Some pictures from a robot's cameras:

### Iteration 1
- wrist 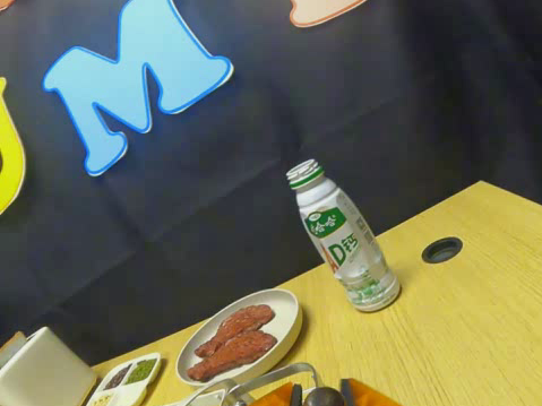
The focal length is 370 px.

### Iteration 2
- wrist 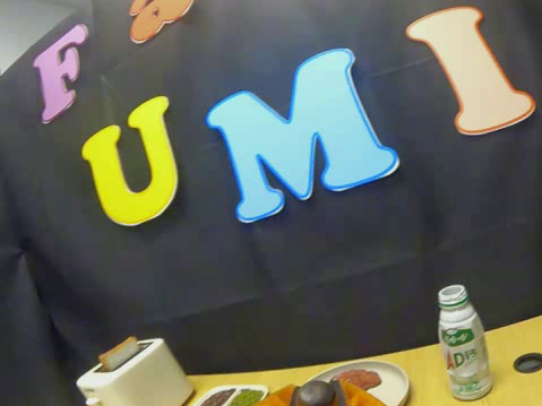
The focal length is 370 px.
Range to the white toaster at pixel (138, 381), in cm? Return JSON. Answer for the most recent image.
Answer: {"estimate_cm": 59.6}
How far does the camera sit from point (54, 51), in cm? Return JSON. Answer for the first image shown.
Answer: {"estimate_cm": 62.8}

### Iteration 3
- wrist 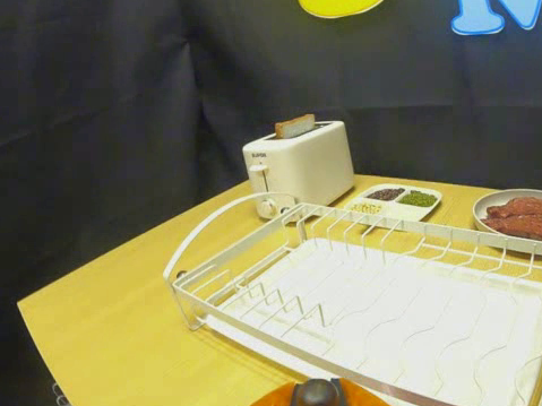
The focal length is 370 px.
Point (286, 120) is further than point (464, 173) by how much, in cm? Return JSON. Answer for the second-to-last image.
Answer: {"estimate_cm": 13.8}
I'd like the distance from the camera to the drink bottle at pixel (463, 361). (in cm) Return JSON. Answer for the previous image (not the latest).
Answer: {"estimate_cm": 37.5}
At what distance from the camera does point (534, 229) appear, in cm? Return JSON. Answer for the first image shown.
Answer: {"estimate_cm": 33.3}
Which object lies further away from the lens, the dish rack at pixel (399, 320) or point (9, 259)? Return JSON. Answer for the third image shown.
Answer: {"estimate": "point (9, 259)"}
